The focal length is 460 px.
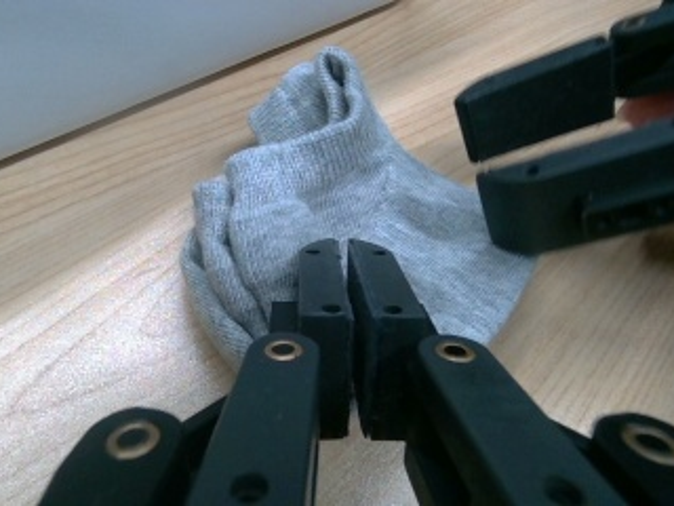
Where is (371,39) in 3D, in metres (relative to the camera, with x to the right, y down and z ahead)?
(0.016, -0.098, 0.212)

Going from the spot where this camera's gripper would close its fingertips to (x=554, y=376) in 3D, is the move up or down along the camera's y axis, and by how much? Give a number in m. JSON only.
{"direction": "down", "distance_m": 0.026}

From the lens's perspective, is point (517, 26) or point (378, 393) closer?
point (378, 393)

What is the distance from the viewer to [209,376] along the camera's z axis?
4.11 inches

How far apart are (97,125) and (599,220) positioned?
14.4 centimetres

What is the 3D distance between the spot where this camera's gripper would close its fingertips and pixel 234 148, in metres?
0.07

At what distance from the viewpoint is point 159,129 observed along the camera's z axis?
147 mm

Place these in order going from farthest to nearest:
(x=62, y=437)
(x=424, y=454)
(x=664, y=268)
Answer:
1. (x=664, y=268)
2. (x=62, y=437)
3. (x=424, y=454)

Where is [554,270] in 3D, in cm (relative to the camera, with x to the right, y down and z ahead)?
(6.9, 0.6, 15.2)

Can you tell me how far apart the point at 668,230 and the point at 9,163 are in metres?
0.23

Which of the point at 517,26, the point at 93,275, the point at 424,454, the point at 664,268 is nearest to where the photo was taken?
the point at 424,454

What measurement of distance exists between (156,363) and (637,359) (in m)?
0.13

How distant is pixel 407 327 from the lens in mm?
67

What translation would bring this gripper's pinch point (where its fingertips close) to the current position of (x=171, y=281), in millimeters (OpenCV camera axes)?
(-43, 0, 3)

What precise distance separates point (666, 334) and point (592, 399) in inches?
1.61

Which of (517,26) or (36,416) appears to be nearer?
(36,416)

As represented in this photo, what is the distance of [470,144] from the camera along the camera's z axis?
13.7 centimetres

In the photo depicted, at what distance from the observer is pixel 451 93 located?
7.85 inches

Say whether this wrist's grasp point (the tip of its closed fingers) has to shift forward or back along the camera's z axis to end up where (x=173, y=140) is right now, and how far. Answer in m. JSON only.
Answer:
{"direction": "forward", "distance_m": 0.032}

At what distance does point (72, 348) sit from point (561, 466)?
0.10 m

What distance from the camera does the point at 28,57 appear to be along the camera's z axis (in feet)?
0.35

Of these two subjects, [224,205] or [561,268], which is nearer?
[224,205]

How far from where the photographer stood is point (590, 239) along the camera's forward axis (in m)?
0.11

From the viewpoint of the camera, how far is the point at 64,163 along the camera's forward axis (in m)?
0.13

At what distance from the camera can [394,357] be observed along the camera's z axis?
0.07 m

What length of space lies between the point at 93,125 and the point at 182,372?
0.09 meters

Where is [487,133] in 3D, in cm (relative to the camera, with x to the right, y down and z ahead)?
(4.2, -3.4, 13.3)
